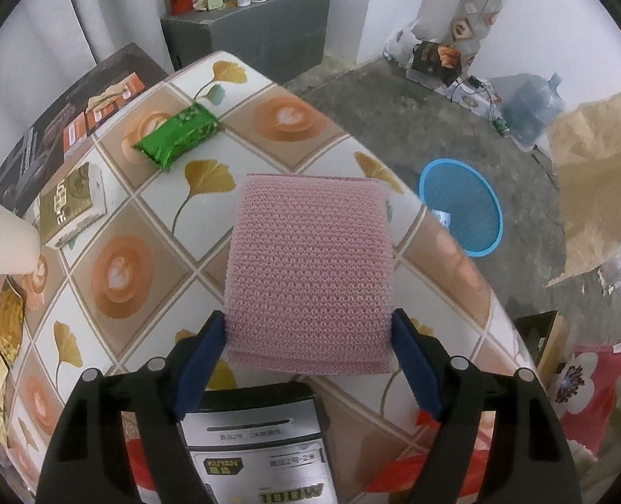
the silver carton located at (x=257, y=453) depth from viewpoint - 0.103m.
distance camera to the point at (x=359, y=244) - 0.121m.
3D dist the point at (x=458, y=198) to the silver carton located at (x=257, y=453) - 0.726m.
the point at (x=359, y=244) → the point at (x=260, y=152) length - 0.123m.
